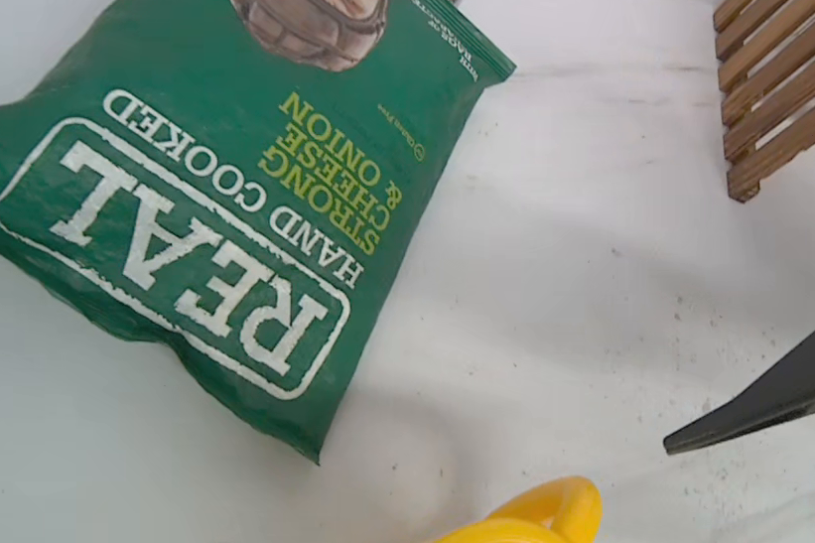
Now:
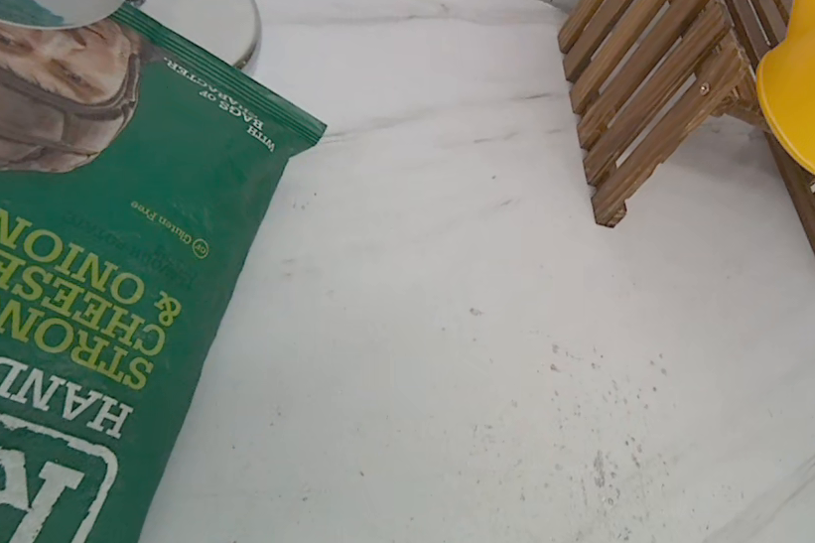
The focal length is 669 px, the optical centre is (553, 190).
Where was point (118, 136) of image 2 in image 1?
[372, 49]
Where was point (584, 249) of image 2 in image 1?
[715, 217]
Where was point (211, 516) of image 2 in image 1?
[403, 369]
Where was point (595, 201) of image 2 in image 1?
[730, 175]
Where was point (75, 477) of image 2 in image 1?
[322, 311]
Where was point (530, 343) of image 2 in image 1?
[660, 291]
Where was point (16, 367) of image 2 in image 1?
[294, 217]
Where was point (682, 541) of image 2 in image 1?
[773, 494]
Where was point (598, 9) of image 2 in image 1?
out of view
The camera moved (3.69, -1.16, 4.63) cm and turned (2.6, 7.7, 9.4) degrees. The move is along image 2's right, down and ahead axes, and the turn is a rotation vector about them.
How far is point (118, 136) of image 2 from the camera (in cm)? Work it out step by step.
Match in image 1: (372, 49)
Lens distortion: small
Without the rotation = (372, 49) rotated by (-2.6, -7.7, -9.4) degrees = (254, 114)
Disparity in x = 254 − 118 = 136 px
Pixels from centre = 254 − 553 = -299 px
Depth = (focal length × move right − pixels from centre × move ahead) ÷ disparity = (669 × 3.69 − (-299) × 4.63) ÷ 136 = (2468.61 − (-1384.37)) ÷ 136 = 3852.98 ÷ 136 = 28.3 cm
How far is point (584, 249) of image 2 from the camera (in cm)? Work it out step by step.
Match in image 1: (715, 217)
Lens distortion: small
Without the rotation = (715, 217) rotated by (-2.6, -7.7, -9.4) degrees = (628, 227)
Disparity in x = 628 − 584 = 44 px
Pixels from centre = 628 − 553 = 75 px
Depth = (focal length × move right − pixels from centre × move ahead) ÷ disparity = (669 × 3.69 − 75 × 4.63) ÷ 44 = (2468.61 − 347.25) ÷ 44 = 2121.36 ÷ 44 = 48.2 cm
